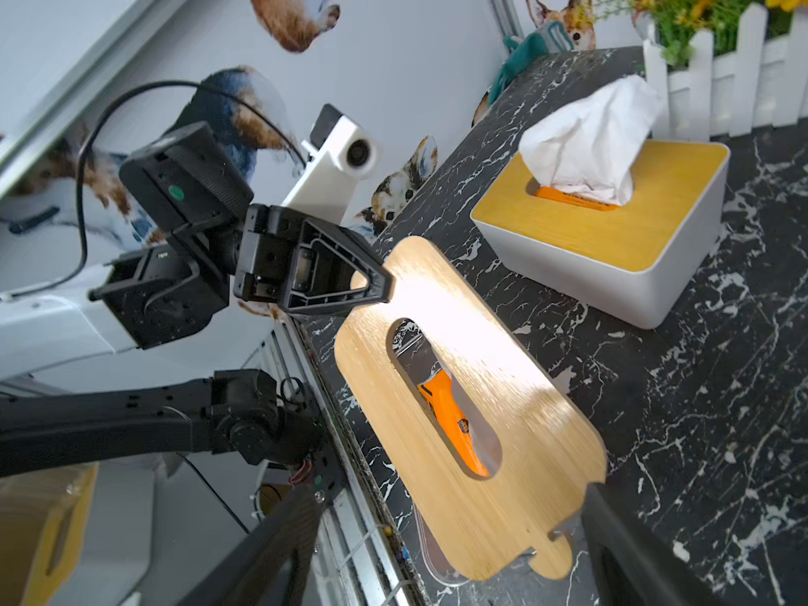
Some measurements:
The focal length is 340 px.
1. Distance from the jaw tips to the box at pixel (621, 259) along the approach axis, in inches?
8
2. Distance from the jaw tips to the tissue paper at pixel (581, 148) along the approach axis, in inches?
11
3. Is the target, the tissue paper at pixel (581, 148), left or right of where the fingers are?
right
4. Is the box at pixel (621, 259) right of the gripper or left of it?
right
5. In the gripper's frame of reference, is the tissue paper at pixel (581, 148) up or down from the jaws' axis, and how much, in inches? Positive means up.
3
